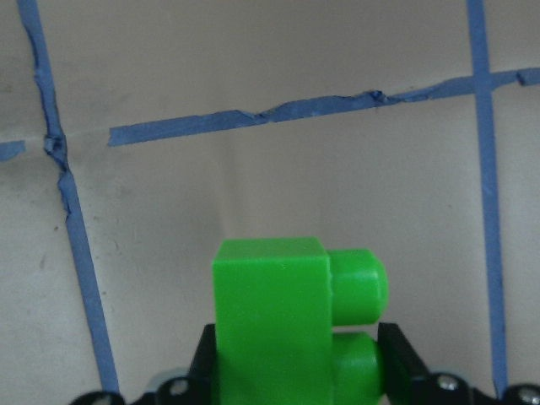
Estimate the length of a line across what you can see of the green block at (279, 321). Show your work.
Actual size: about 5.6 cm
Endpoints: (216, 321), (374, 321)
Size in pixels = 374 - 216 = 158 px
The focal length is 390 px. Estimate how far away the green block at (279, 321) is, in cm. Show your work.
Depth = focal length * actual size / size in pixels = 390 * 5.6 / 158 = 13.8 cm
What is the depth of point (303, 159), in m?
0.223
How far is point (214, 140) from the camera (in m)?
0.219
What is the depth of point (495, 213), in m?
0.233
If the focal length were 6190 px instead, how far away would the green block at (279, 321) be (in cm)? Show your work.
Depth = focal length * actual size / size in pixels = 6190 * 5.6 / 158 = 219.4 cm
